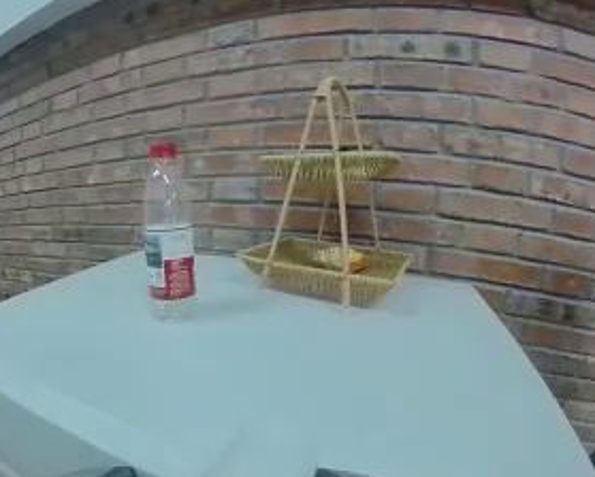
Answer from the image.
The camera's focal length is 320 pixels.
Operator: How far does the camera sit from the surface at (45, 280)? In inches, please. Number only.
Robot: 36.9
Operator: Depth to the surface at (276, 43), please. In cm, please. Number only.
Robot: 66.6
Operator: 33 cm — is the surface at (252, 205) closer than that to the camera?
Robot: No.
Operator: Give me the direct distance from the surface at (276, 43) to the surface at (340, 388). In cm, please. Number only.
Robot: 67.4
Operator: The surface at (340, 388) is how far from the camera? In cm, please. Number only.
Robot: 27.8
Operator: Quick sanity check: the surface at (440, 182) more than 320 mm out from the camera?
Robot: Yes.
